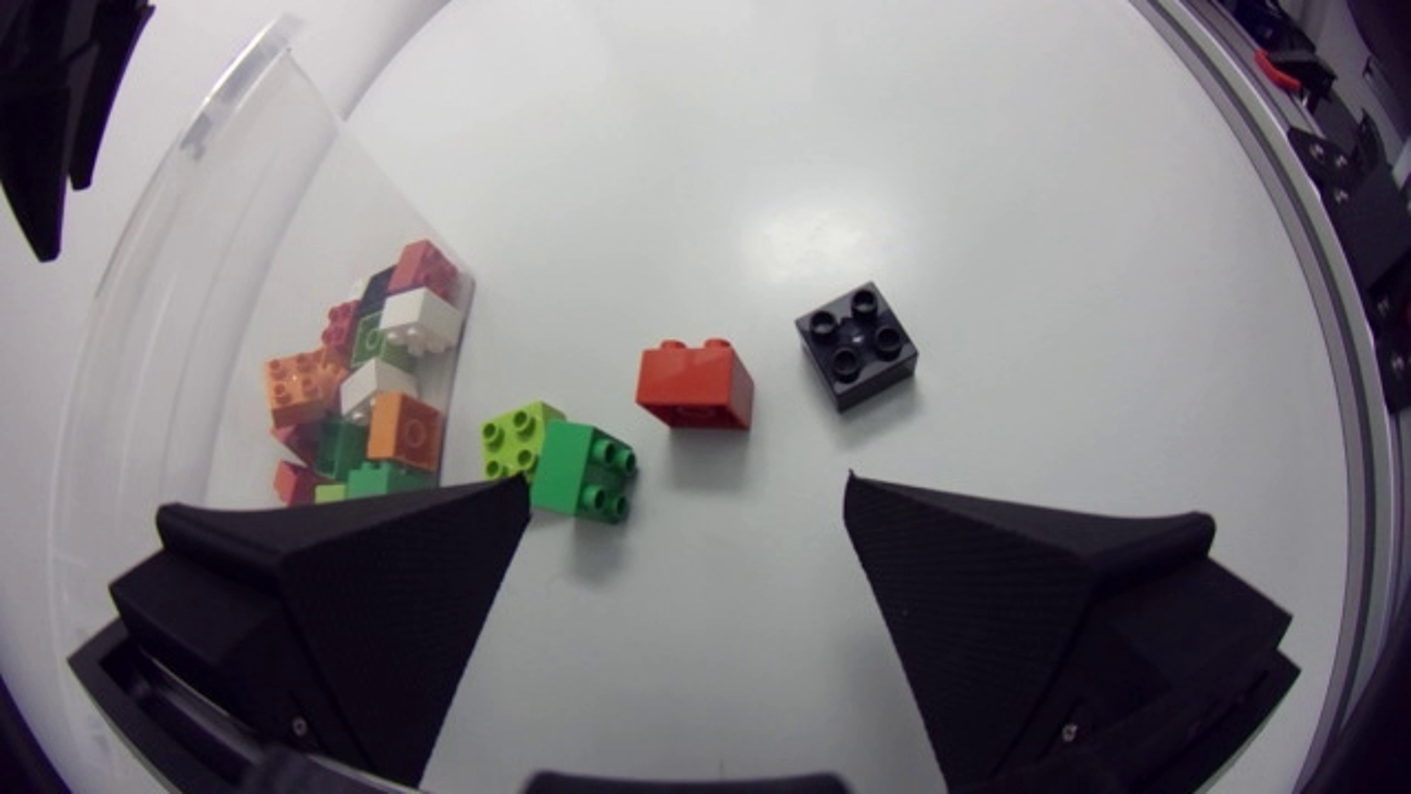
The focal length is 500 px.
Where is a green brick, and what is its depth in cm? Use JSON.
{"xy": [585, 462], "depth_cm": 16.1}
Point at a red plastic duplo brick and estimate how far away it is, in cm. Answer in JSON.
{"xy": [693, 378], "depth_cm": 15.9}
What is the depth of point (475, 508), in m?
0.08
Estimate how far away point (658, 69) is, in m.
0.28
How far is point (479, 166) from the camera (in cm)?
31.1
